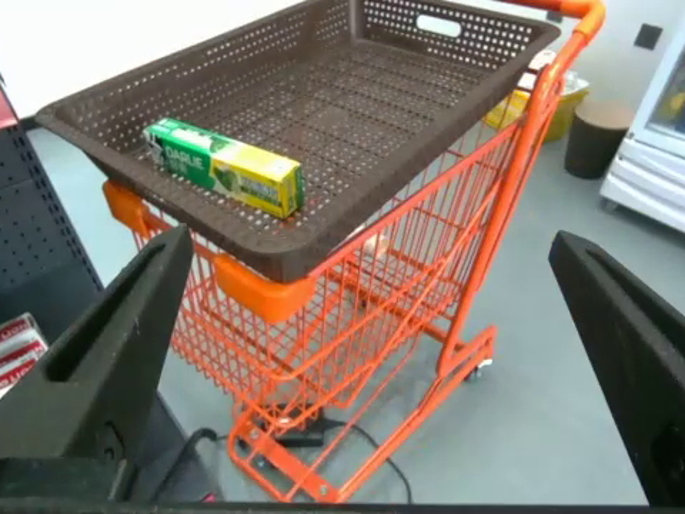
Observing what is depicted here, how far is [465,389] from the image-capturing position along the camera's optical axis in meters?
1.228

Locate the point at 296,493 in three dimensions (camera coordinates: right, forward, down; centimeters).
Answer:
(-9.9, 99.3, 50.3)

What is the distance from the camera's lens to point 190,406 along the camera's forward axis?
3.732ft

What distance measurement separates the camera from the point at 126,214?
492mm

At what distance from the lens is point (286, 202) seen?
1.467ft

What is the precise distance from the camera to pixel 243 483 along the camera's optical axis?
102.8 cm

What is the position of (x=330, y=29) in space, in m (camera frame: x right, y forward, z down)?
(-0.019, 0.706, -0.345)

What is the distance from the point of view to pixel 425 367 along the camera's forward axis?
126.8cm

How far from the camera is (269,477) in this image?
102.2 cm

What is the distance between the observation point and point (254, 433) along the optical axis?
3.412ft

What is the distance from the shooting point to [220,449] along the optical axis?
1068 millimetres

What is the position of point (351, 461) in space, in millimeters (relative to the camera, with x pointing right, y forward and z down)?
(21, 1103, 484)
